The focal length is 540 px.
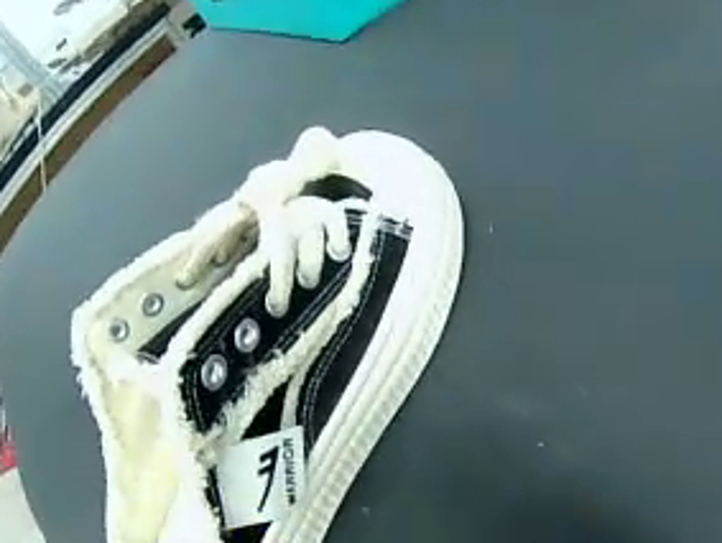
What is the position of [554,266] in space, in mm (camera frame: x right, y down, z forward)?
(90, -4, 239)

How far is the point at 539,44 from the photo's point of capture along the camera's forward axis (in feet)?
1.157

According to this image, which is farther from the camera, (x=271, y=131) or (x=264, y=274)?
(x=271, y=131)

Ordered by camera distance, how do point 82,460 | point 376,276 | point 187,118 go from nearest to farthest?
1. point 376,276
2. point 82,460
3. point 187,118

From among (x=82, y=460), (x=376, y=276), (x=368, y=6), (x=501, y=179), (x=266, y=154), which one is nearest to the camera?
(x=376, y=276)

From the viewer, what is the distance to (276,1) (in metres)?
0.492

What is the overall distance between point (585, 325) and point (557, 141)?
122 mm

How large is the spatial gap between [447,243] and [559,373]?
0.245 ft

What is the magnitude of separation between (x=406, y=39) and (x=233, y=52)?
250 mm

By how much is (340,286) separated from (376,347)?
1.12 inches

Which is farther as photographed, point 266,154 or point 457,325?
point 266,154

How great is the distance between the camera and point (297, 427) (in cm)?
18.9

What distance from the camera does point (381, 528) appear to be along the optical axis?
20.4cm

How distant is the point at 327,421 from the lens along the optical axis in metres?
0.204

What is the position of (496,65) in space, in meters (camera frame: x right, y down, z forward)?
(0.086, -0.150, 0.354)

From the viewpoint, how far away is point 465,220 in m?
0.279

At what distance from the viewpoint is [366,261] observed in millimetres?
212

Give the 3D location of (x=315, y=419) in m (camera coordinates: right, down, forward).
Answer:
(-0.018, 0.054, 0.197)

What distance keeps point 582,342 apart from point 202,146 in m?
0.374

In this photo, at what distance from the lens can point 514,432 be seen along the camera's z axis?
0.203 metres

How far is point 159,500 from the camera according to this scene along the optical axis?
0.214 meters

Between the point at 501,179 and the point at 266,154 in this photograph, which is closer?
the point at 501,179

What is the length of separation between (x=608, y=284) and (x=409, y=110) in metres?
0.195
